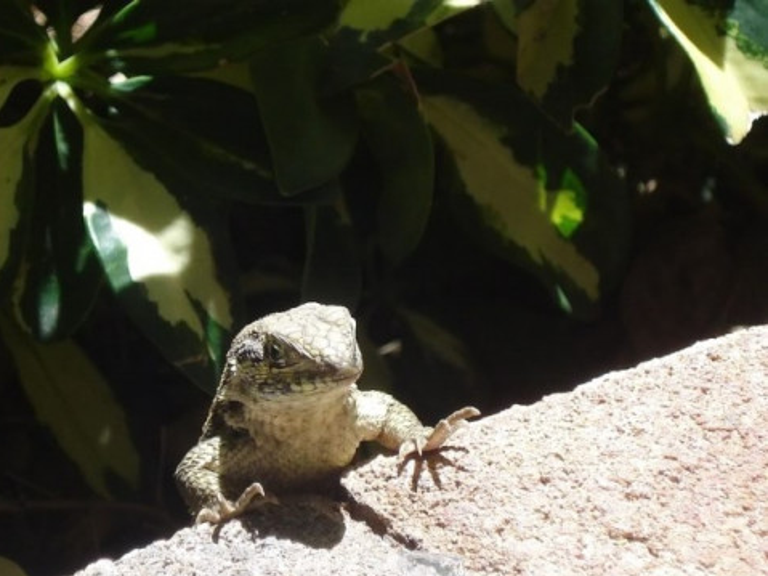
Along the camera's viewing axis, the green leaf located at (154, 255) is 40 centimeters out.
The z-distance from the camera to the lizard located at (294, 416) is 38 centimeters.
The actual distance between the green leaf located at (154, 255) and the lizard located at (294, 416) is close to 5 centimeters.
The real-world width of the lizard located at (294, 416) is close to 4 centimeters.
